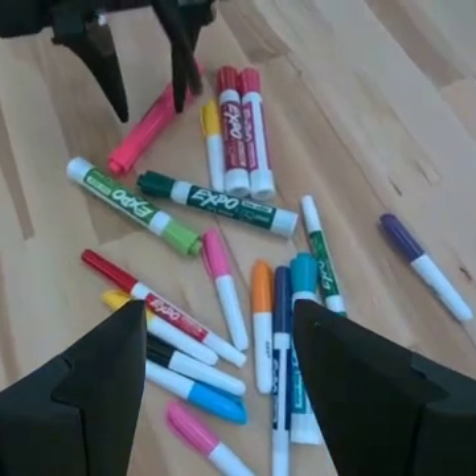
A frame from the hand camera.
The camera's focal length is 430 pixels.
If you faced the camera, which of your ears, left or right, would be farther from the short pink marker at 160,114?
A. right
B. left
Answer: B
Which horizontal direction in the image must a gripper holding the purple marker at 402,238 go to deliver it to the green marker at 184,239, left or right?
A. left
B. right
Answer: A
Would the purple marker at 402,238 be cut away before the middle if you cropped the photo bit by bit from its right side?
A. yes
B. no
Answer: A
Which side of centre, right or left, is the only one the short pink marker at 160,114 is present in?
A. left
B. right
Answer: A
